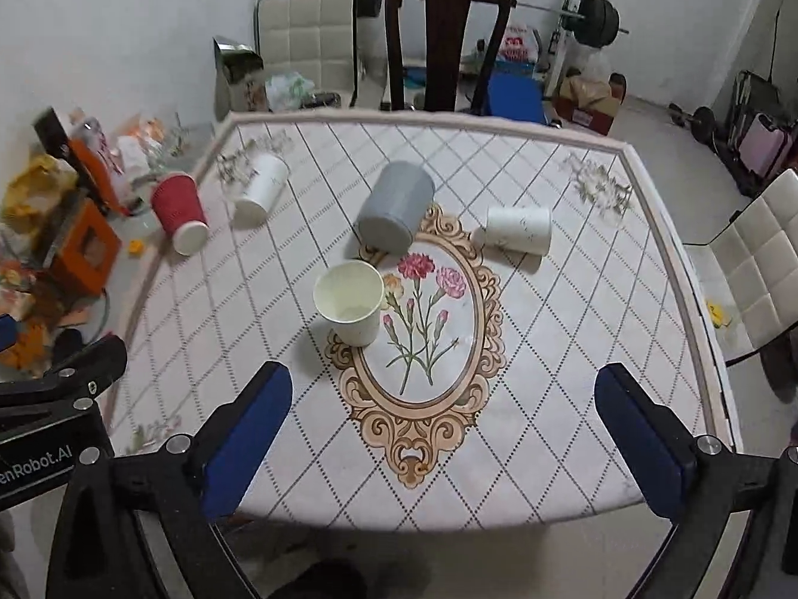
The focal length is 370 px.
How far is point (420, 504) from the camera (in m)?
0.318
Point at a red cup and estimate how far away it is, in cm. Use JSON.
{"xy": [181, 211], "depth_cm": 42.8}
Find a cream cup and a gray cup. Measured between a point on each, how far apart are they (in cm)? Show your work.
Cream cup: at (349, 300), depth ≈ 38.8 cm
Gray cup: at (395, 207), depth ≈ 44.7 cm
Gap in the image plane ≈ 11.5 cm
Depth gap = 44.7 - 38.8 = 5.9 cm
Straight-line distance = √(gap in the image plane² + depth gap²) = √(11.5² + 5.9²) = 12.9 cm
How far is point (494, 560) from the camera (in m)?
0.760
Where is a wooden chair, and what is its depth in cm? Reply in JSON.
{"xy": [445, 39], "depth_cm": 109.3}
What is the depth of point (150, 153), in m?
0.555
